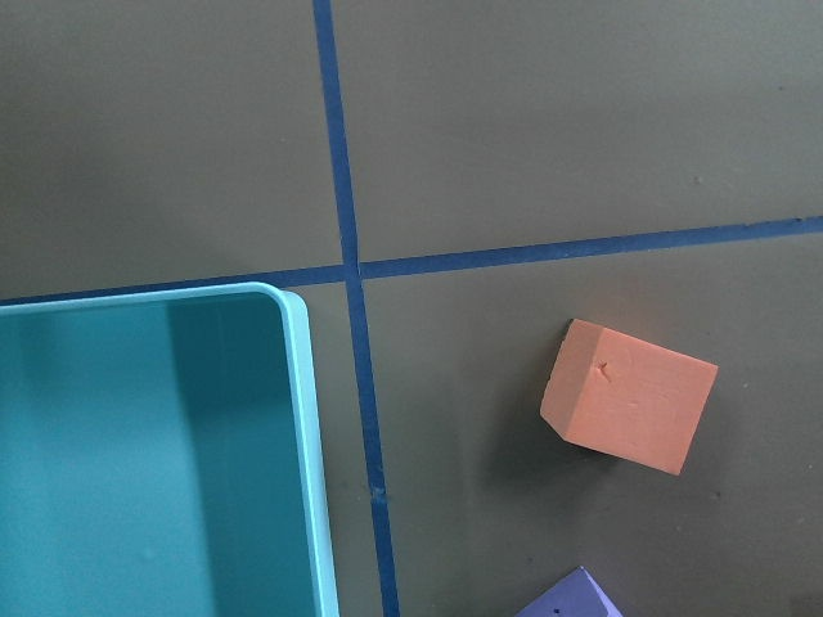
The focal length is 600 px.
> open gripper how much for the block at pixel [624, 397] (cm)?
8.1 centimeters
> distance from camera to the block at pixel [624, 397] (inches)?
11.9 inches
